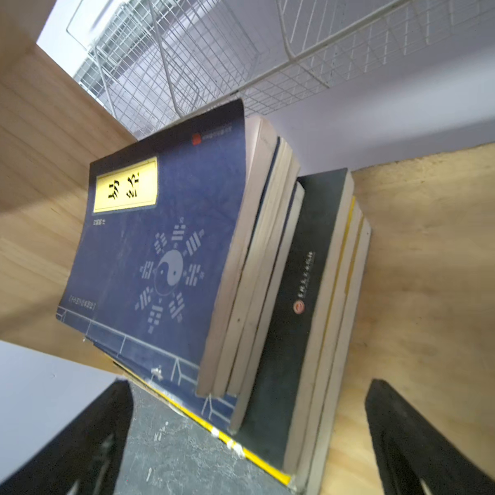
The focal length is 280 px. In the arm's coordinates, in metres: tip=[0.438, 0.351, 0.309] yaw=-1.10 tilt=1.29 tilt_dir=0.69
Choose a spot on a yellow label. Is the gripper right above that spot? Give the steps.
Yellow label: at (126, 188)
Where the gripper would land: (305, 422)
Gap right in the picture ≈ -0.084 m
Gap up in the picture ≈ 0.139 m
Picture right, in the arm's axes = (cos(yaw), sin(yaw)) = (cos(-1.10), sin(-1.10)) = (0.454, -0.891)
Picture up, in the arm's axes = (-sin(yaw), cos(yaw)) = (0.891, 0.454)
Move = gap right * picture right + gap up * picture up = -0.084 * (0.454, -0.891) + 0.139 * (0.891, 0.454) = (0.086, 0.138) m
Target = tip + move = (0.438, 0.351) + (0.086, 0.138) = (0.524, 0.489) m
Distance to move = sqrt(0.086^2 + 0.138^2) = 0.163 m
Lined up (within 0.02 m)? 0.163 >= 0.02, so no
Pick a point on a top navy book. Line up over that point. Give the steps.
Top navy book: at (165, 191)
Where the gripper would land: (305, 422)
Gap right in the picture ≈ -0.043 m
Gap up in the picture ≈ 0.113 m
Picture right, in the arm's axes = (cos(yaw), sin(yaw)) = (cos(-1.10), sin(-1.10)) = (0.454, -0.891)
Picture up, in the arm's axes = (-sin(yaw), cos(yaw)) = (0.891, 0.454)
Move = gap right * picture right + gap up * picture up = -0.043 * (0.454, -0.891) + 0.113 * (0.891, 0.454) = (0.081, 0.090) m
Target = tip + move = (0.438, 0.351) + (0.081, 0.090) = (0.519, 0.441) m
Distance to move = sqrt(0.081^2 + 0.090^2) = 0.121 m
Lined up already (within 0.02 m)? 0.121 >= 0.02, so no
